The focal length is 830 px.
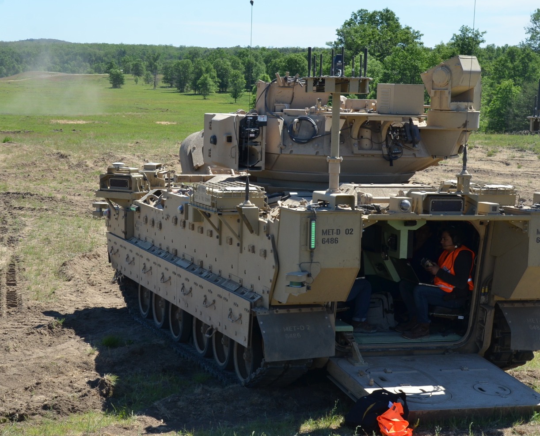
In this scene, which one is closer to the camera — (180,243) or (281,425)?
(281,425)

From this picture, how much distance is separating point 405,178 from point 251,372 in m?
3.76

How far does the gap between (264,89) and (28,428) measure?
19.0ft

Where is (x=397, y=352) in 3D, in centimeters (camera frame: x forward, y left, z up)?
(1017, -156, -165)

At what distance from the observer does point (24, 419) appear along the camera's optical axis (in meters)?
9.31

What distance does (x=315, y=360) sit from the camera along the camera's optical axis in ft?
32.3

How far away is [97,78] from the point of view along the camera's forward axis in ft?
249

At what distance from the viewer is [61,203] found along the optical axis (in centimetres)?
2534

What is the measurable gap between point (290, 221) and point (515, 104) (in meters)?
39.6

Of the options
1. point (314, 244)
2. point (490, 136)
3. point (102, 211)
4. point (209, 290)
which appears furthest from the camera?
point (490, 136)

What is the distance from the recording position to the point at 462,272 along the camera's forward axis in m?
10.3

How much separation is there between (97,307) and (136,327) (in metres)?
1.43

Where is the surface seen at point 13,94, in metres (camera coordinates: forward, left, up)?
(63.28, 19.51, 9.43)

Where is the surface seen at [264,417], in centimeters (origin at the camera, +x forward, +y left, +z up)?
(931, 6, -223)

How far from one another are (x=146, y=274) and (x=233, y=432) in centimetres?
544

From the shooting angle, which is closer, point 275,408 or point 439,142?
point 275,408

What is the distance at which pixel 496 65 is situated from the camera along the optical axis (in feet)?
214

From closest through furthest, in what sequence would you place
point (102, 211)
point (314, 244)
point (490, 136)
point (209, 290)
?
1. point (314, 244)
2. point (209, 290)
3. point (102, 211)
4. point (490, 136)

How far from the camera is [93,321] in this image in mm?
13789

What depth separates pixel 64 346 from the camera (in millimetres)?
12227

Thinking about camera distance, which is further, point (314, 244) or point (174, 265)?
point (174, 265)

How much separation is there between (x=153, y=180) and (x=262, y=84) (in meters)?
3.10

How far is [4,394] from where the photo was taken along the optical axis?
998 centimetres
